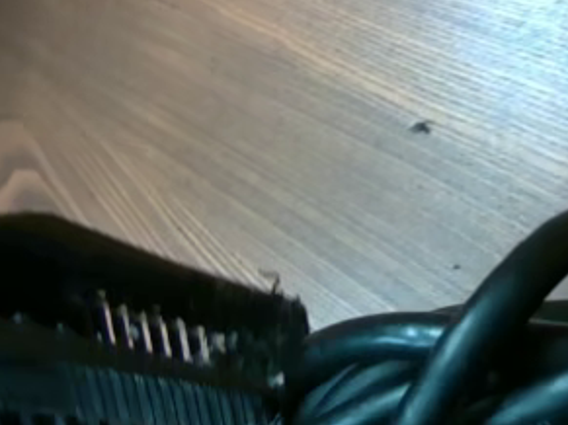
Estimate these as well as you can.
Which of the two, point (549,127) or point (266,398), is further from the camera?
point (549,127)

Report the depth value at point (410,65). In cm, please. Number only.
30.3

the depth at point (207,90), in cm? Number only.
42.9

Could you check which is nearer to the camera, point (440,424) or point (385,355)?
point (440,424)

